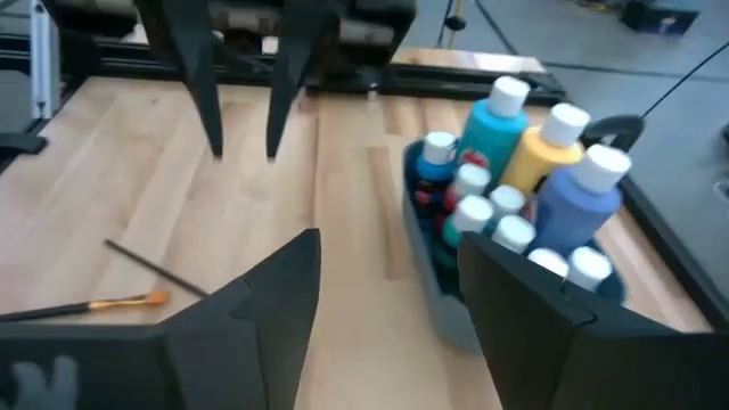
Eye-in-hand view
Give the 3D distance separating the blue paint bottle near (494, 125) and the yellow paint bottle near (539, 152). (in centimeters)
4 centimeters

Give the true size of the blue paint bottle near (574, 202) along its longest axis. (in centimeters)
9 centimeters

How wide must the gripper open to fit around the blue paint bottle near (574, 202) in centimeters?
5 centimeters

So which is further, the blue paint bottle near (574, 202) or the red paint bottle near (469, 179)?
the red paint bottle

